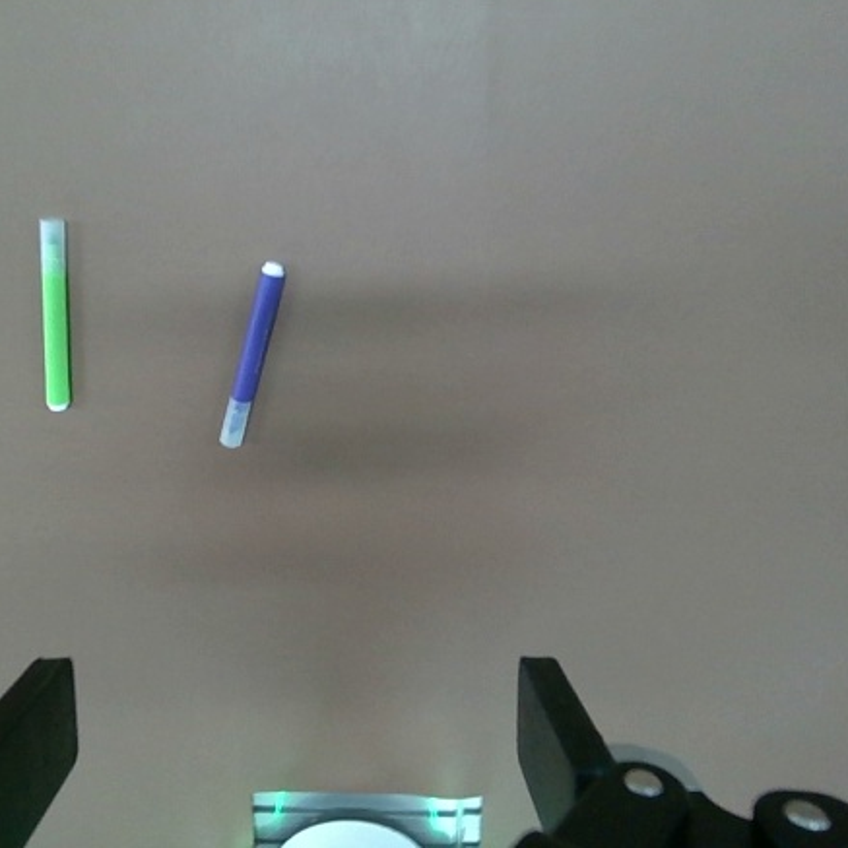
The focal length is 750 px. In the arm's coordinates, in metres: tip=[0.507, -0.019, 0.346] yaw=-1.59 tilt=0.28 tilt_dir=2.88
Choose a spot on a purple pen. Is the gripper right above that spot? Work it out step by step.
Purple pen: pixel (268, 295)
Spot straight below the gripper: (365, 294)
Error right in the picture ≈ -0.063 m
Error up in the picture ≈ 0.002 m
Picture right, in the arm's axes = (cos(yaw), sin(yaw)) = (cos(-1.59), sin(-1.59)) = (-0.019, -1.000)
Picture up, in the arm's axes = (-sin(yaw), cos(yaw)) = (1.000, -0.019)
Move = error right × picture right + error up × picture up = -0.063 × (-0.019, -1.000) + 0.002 × (1.000, -0.019) = (0.003, 0.063) m
Target = tip + move = (0.507, -0.019) + (0.003, 0.063) = (0.510, 0.044) m
Distance to move = √(0.003² + 0.063²) = 0.063 m
Lined up (within 0.02 m)? 0.063 ≥ 0.02, so no
